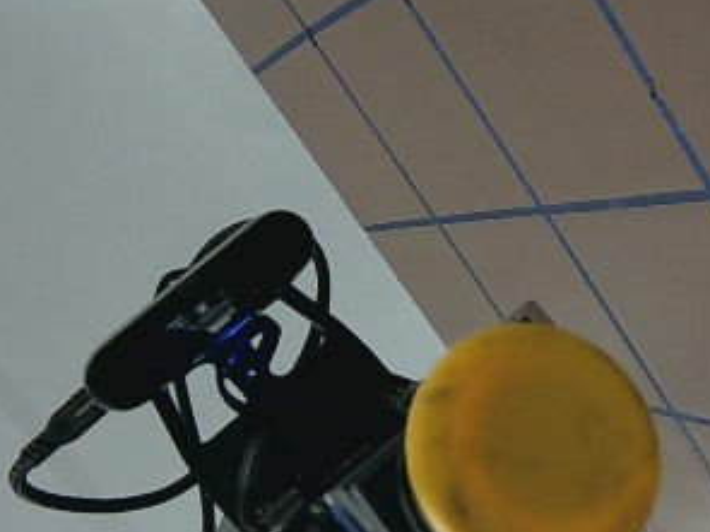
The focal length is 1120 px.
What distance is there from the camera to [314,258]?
1.267ft

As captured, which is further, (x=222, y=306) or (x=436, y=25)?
(x=436, y=25)

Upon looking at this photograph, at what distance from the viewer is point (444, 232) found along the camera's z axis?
4.017 feet

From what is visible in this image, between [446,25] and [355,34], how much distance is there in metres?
0.175

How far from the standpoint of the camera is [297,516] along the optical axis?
9.23 inches

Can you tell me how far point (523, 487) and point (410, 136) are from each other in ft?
3.249

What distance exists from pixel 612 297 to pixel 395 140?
29.9 centimetres

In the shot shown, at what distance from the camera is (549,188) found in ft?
3.148

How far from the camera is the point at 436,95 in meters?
1.019

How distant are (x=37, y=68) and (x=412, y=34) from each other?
52.27 inches

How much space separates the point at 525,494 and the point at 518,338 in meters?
0.025

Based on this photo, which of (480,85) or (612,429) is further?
(480,85)

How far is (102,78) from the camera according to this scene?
217.6 centimetres

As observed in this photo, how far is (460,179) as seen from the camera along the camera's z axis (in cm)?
109.5

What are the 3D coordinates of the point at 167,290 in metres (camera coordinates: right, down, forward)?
(-0.059, 0.008, 0.356)

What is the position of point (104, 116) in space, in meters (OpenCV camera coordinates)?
(-0.479, -0.284, 2.182)

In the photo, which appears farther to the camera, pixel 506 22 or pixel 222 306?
pixel 506 22

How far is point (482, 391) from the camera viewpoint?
0.523 ft

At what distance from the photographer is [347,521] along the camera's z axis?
0.230m

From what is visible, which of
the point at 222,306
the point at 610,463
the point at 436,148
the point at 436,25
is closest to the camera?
the point at 610,463

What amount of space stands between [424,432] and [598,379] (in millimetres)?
26

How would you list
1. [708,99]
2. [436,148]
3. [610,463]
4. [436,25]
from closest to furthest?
[610,463] < [708,99] < [436,25] < [436,148]

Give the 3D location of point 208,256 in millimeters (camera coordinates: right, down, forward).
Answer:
(-47, -3, 362)
